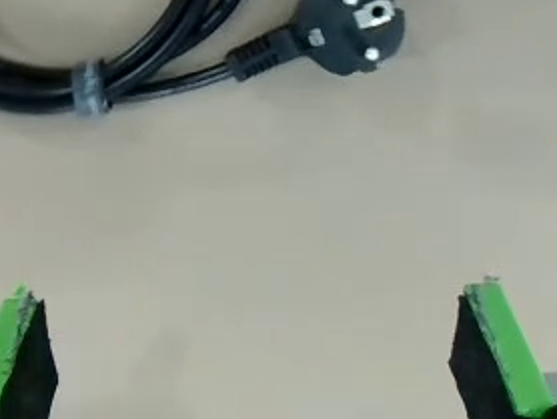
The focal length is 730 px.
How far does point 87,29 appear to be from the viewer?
27.5 cm

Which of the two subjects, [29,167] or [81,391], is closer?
[29,167]

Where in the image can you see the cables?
(357, 19)

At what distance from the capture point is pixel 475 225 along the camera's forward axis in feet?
1.00

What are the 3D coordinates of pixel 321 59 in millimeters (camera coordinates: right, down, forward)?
(15, -50, 242)

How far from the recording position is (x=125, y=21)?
274 mm

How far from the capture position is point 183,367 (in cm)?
33.2

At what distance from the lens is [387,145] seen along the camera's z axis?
0.29 meters

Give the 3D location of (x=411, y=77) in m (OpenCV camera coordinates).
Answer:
(0.053, -0.052, 0.282)

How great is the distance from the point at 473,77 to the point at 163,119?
12.6cm

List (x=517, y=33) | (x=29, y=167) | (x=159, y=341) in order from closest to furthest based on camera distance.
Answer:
1. (x=517, y=33)
2. (x=29, y=167)
3. (x=159, y=341)

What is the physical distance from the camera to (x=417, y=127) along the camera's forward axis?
0.29 meters

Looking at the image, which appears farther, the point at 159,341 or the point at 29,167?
the point at 159,341

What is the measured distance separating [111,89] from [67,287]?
0.10 metres

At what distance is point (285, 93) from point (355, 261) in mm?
79

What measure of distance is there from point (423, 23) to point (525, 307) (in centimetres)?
14.0

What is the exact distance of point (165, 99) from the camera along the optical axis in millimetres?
285

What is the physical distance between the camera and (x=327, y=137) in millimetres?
291
